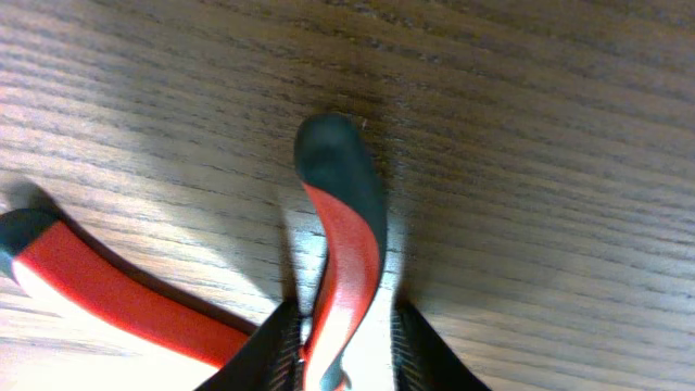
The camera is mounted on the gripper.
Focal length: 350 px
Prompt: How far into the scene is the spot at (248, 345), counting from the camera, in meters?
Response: 0.067

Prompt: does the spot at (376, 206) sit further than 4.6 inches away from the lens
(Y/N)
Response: N

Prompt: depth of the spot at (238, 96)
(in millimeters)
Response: 62

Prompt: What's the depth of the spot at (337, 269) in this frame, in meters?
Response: 0.076

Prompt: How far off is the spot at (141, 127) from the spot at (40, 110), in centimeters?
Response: 1.8

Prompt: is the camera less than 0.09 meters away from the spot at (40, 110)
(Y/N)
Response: Y

